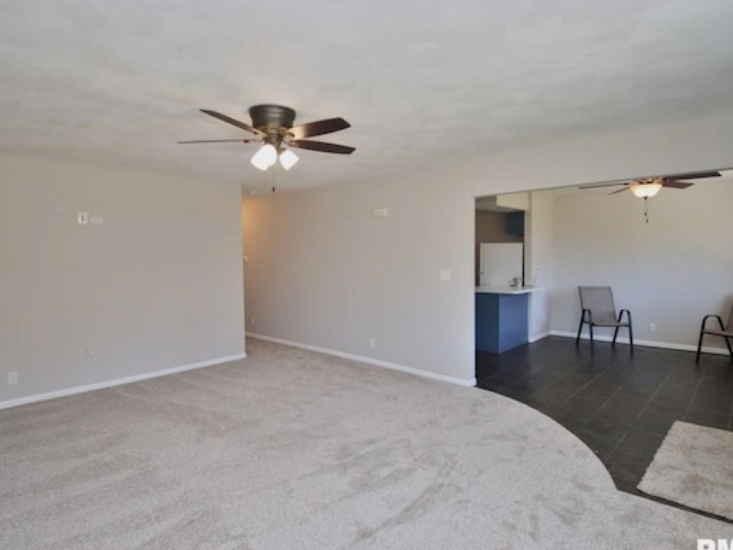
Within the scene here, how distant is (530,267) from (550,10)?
5.54 meters

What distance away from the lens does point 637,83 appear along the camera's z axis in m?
2.53

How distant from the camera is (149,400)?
13.7 ft

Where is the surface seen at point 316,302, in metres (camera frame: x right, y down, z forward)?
(-0.73, 0.38, 6.18)

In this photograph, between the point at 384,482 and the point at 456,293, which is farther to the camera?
the point at 456,293

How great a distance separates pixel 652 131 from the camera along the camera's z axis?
11.0 ft

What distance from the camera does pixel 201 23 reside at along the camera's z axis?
1799mm

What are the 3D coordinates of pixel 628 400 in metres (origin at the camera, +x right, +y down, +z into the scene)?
(2.44, 1.17, 4.18)

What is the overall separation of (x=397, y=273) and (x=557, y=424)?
234 centimetres

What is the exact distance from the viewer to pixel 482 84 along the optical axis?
8.21 feet

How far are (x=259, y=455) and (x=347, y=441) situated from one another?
2.13 feet

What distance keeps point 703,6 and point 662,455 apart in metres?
2.71

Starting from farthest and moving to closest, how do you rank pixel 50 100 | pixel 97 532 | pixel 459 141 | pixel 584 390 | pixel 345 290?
pixel 345 290 > pixel 584 390 > pixel 459 141 > pixel 50 100 > pixel 97 532

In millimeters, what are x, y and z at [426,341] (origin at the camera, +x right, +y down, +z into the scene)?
(674, 754, 4967)

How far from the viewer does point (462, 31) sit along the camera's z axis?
191 cm

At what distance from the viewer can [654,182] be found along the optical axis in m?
4.77

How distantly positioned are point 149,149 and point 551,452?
4.05 m

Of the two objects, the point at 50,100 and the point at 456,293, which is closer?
the point at 50,100

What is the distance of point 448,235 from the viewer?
4.70 metres

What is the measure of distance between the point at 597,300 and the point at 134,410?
638 centimetres

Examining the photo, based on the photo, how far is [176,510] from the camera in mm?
2368

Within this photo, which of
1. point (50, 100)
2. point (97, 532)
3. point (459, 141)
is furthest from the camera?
point (459, 141)

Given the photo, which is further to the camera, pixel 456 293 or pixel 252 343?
pixel 252 343
